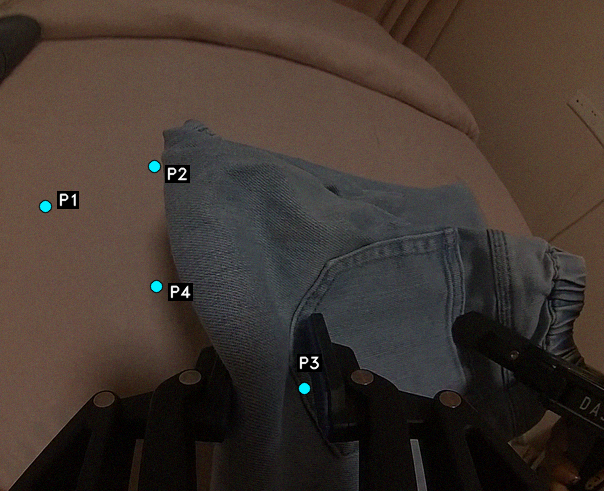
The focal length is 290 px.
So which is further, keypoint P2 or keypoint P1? keypoint P2
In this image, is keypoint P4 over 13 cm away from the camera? yes
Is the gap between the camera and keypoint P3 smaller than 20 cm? yes
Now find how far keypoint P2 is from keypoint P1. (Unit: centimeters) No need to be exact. 11 cm
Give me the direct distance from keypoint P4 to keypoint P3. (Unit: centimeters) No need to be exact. 13 cm
